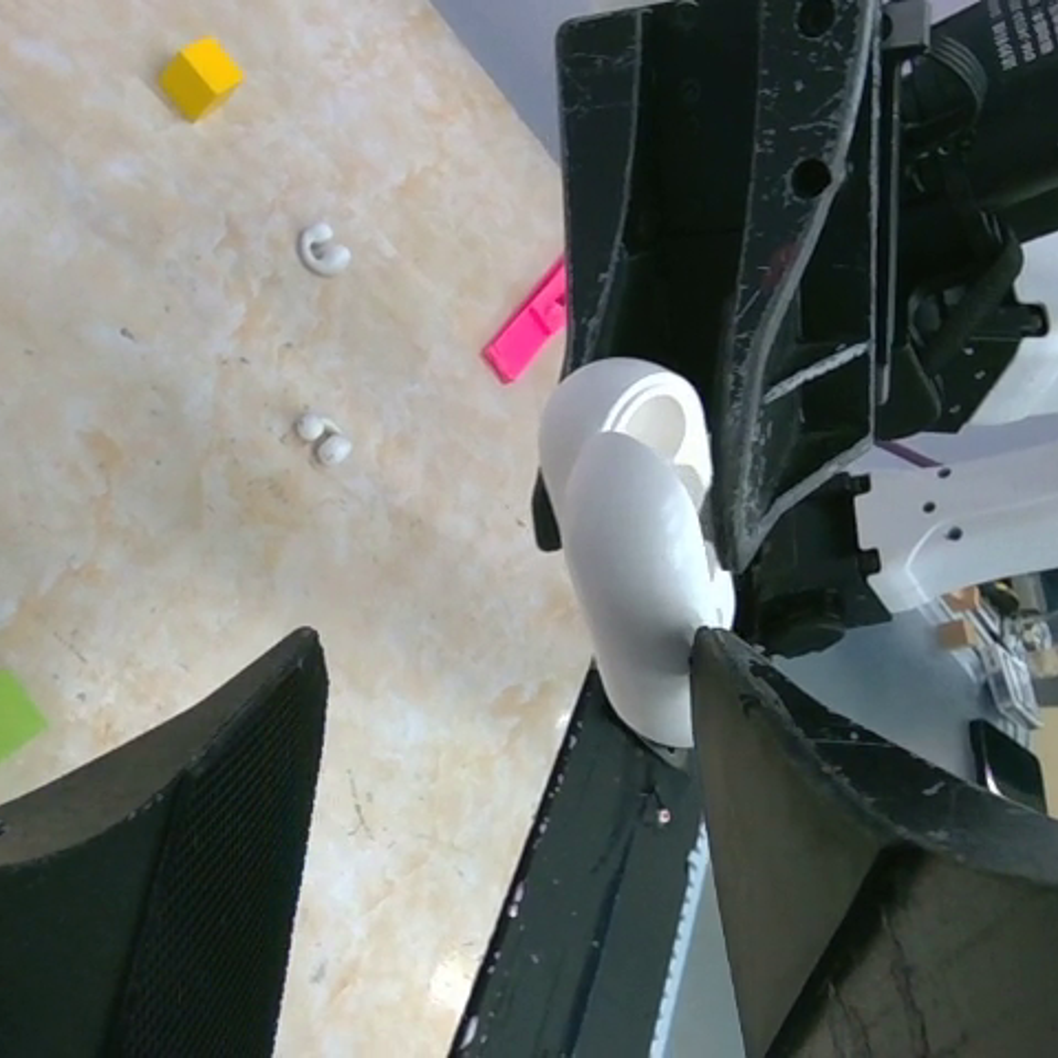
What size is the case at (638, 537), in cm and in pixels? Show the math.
True span ≈ 6.6 cm
Endpoints: (609, 359), (674, 748)
Span in the image = √((674 − 609)² + (748 − 359)²) = 394 px
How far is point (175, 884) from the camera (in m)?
0.081
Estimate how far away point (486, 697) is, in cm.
49.6
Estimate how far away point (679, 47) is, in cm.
21.0
